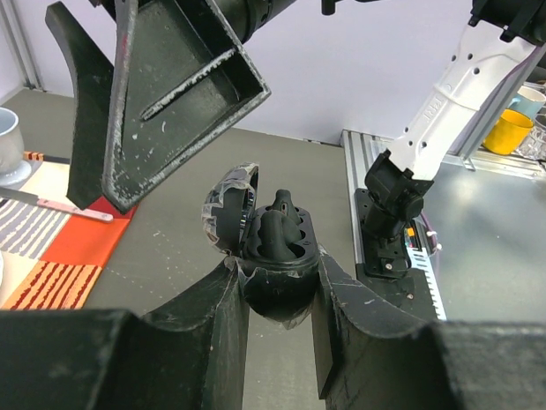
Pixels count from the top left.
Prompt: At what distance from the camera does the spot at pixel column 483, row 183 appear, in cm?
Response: 75.5 centimetres

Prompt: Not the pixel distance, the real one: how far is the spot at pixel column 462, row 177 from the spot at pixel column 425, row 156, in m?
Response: 0.379 metres

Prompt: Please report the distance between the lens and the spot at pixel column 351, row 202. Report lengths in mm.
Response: 647 millimetres

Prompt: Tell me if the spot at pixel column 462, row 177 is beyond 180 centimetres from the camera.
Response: nope

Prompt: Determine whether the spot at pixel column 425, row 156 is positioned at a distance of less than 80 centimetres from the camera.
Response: yep

